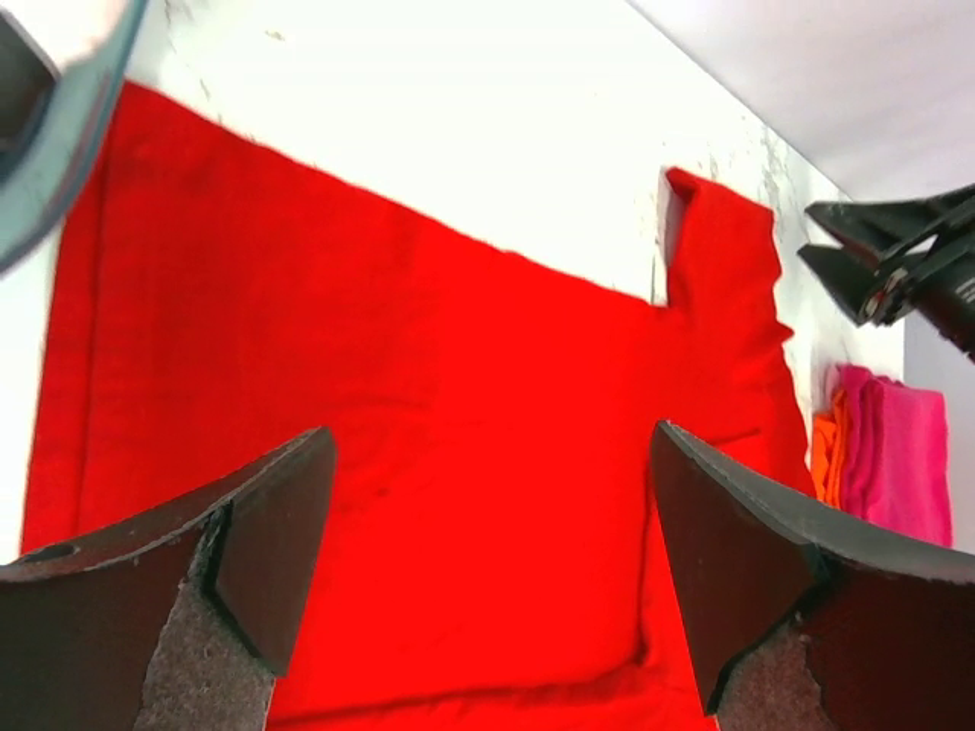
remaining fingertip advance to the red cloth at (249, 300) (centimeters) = 11.5
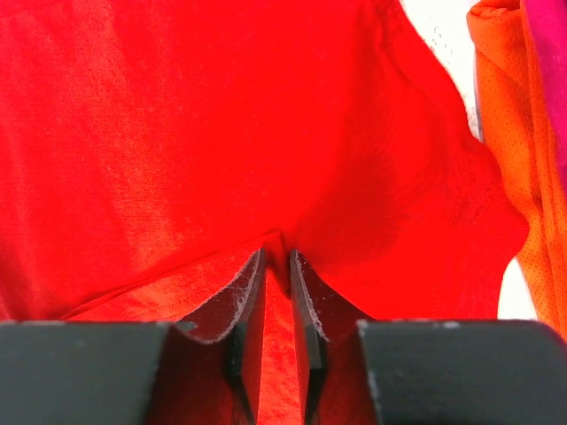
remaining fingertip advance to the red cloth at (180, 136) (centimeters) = 4.2
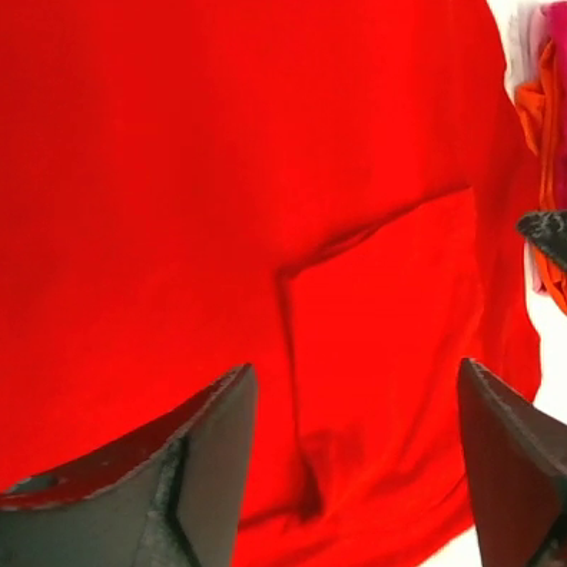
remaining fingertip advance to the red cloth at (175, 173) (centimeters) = 10.1
